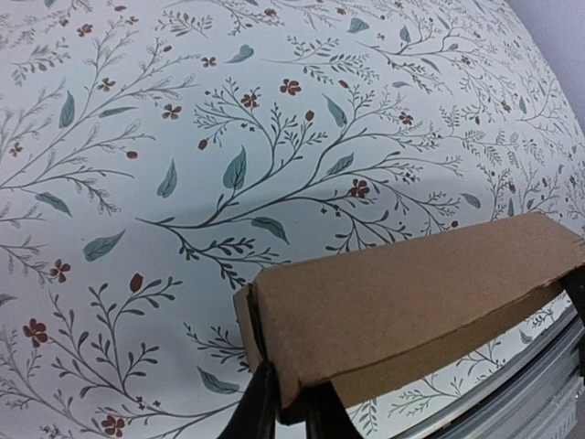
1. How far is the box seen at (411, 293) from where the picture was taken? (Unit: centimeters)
9.7
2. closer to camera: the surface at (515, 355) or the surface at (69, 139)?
surface at (69, 139)
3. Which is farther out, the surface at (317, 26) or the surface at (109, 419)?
surface at (317, 26)
